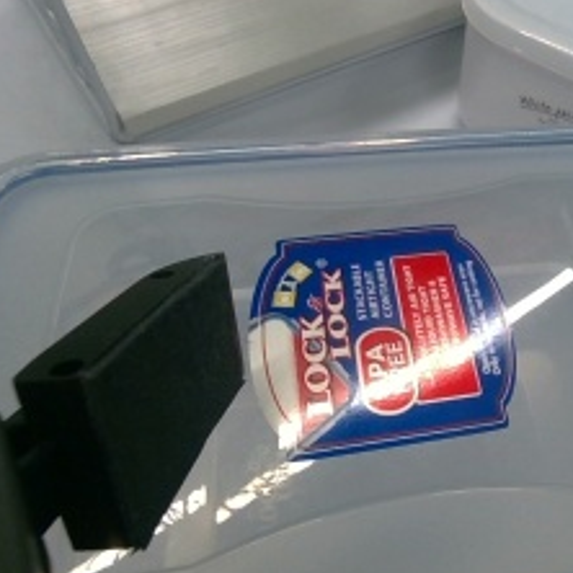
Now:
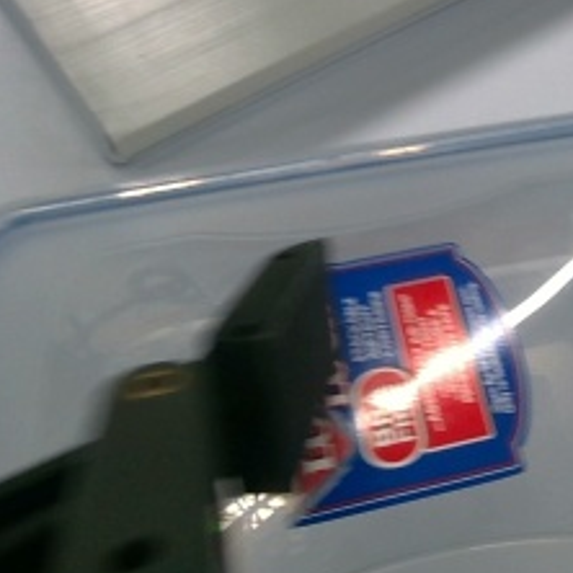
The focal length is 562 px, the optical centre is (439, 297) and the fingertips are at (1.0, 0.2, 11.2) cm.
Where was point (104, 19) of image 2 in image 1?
[122, 6]
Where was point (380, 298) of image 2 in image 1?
[384, 266]
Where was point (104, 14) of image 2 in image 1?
[122, 1]
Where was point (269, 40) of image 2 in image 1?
[281, 41]
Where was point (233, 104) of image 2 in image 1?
[242, 96]
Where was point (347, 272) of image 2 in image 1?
[353, 241]
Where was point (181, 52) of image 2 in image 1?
[196, 44]
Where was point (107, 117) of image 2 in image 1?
[118, 96]
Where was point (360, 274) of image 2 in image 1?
[365, 244]
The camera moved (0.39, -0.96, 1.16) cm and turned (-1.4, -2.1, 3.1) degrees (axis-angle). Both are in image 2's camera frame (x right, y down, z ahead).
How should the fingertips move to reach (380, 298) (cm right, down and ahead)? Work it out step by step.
Same point in image 1: (384, 266)
Lens distortion: small
Corrected for the turn = (384, 266) rotated by (1.4, 2.1, -3.1) degrees = (403, 255)
Shift in y = 255 - 298 = -43 px
Pixels from centre = 255 - 297 = -42 px
Depth = (focal length · move down - pixels from centre · move ahead) / shift = (562 · (-0.96) - (-42) · 1.16) / (-43) = (-539.52 - (-48.72)) / (-43) = -490.8 / (-43) = 11.4 cm
Right of the camera = (x - centre x) · depth / focal length = (380 - 439) · 11.4 / 562 = -1.2 cm
Down from the camera = (y - centre y) · depth / focal length = (298 - 297) · 11.4 / 562 = 0.0 cm
From the fingertips = (right, down, depth) - fingertips = (-1.2, 0.0, 11.4) - (1.0, 0.2, 11.2) = (-2.2, -0.2, 0.2) cm
Would the fingertips close on that exact spot? maybe
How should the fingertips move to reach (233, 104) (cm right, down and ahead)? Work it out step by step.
Same point in image 1: (242, 96)
Lens distortion: small
Corrected for the turn = (242, 96) rotated by (1.4, 2.1, -3.1) degrees = (252, 93)
Shift in x = 252 - 233 = 19 px
Pixels from centre = 252 - 439 = -187 px
Depth = (focal length · move right - pixels from centre · move ahead) / shift = (562 · 0.39 - (-187) · 1.16) / 19 = (219.18 - (-216.92)) / 19 = 436.1 / 19 = 23.0 cm
Right of the camera = (x - centre x) · depth / focal length = (233 - 439) · 23.0 / 562 = -8.4 cm
Down from the camera = (y - centre y) · depth / focal length = (104 - 297) · 23.0 / 562 = -7.9 cm
From the fingertips = (right, down, depth) - fingertips = (-8.4, -7.9, 23.0) - (1.0, 0.2, 11.2) = (-9.4, -8.1, 11.8) cm
Would the fingertips close on that exact spot? no
